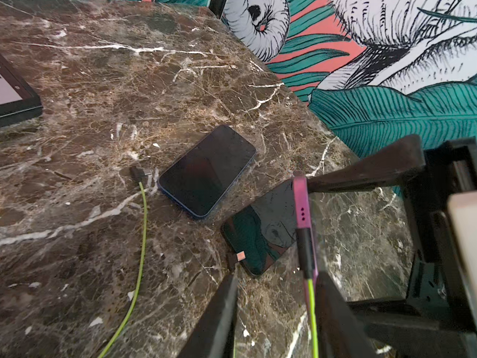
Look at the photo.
Let's figure out how wide the black phone at 201,176 is. Reply in plain English.
The true width of the black phone at 201,176 is 71 mm.
